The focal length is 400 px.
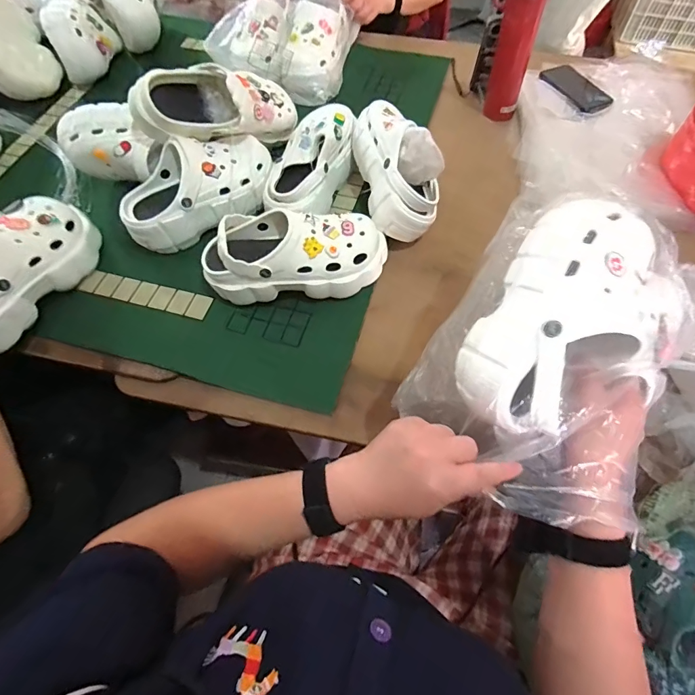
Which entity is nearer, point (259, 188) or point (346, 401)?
point (346, 401)

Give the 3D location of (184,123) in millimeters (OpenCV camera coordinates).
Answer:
(-234, -331, 608)

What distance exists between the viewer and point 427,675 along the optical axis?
24.9 centimetres

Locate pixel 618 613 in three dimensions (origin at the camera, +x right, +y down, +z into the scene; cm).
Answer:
(21.8, 21.2, 31.0)

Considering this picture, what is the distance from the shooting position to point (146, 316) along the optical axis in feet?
2.035

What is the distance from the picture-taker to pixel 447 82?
819 mm

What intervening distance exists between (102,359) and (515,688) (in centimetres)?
60.2

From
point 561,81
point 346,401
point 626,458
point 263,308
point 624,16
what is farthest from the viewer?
point 624,16

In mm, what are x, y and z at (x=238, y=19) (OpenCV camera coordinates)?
(-207, -643, 790)

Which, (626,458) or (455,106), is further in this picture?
(455,106)

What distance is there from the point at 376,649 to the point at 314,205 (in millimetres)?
564

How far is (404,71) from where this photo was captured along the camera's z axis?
844mm

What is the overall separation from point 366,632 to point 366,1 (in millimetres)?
1090

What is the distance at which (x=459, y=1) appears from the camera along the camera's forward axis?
1694 mm

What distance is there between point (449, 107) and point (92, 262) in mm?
712

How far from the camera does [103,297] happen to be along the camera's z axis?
2.052 ft

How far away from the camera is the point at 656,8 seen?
1467 millimetres

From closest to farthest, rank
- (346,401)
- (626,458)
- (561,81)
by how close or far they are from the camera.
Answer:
(626,458) → (346,401) → (561,81)

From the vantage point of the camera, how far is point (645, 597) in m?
0.383

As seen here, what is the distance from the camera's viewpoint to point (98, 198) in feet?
2.476

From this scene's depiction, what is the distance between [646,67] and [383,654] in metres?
1.024

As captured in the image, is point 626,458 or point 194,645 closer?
point 194,645

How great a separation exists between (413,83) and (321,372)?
67.2 cm
